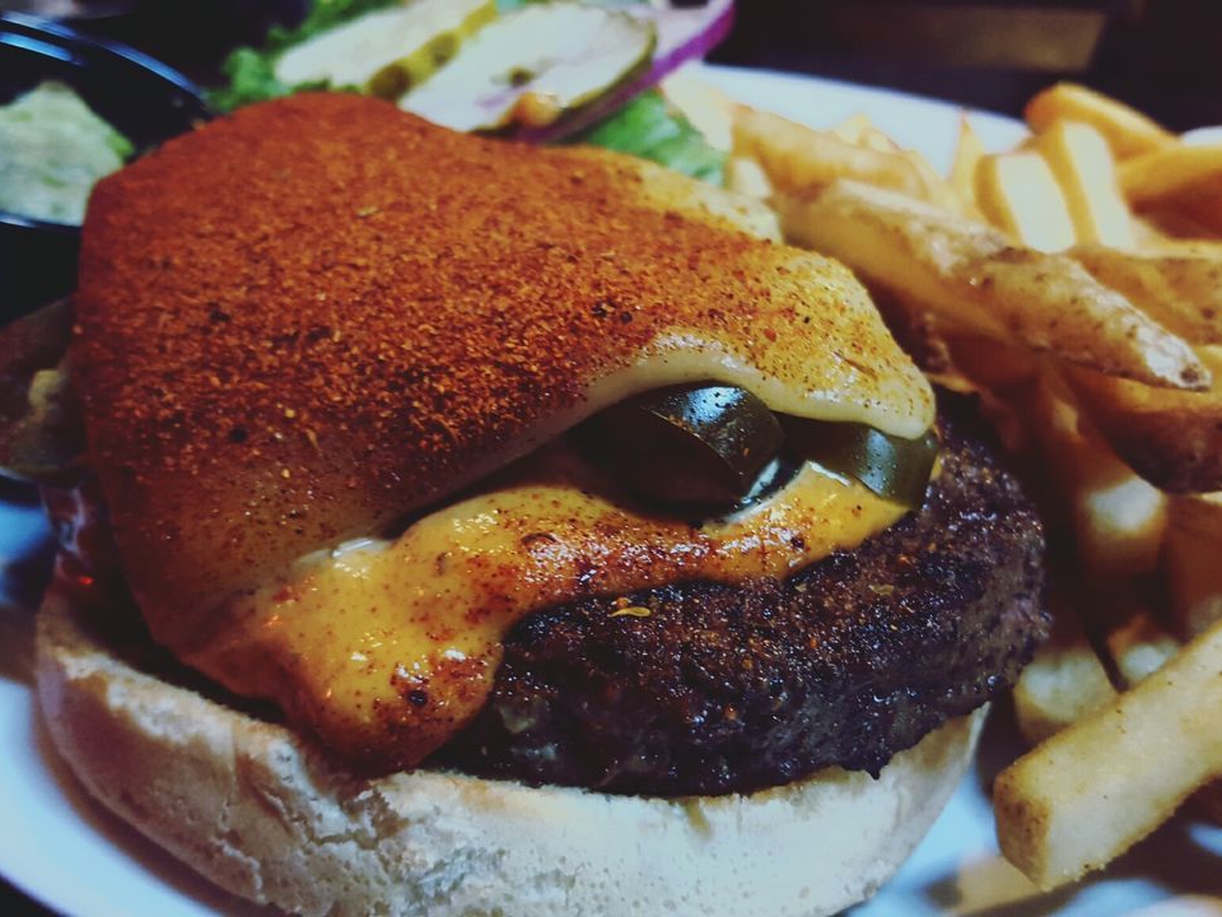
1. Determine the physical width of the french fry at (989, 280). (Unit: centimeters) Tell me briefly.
Approximately 1.3 centimetres.
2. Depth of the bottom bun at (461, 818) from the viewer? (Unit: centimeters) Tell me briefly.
15.8 centimetres from the camera.
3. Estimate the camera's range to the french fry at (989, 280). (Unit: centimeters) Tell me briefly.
19.4 centimetres or so.
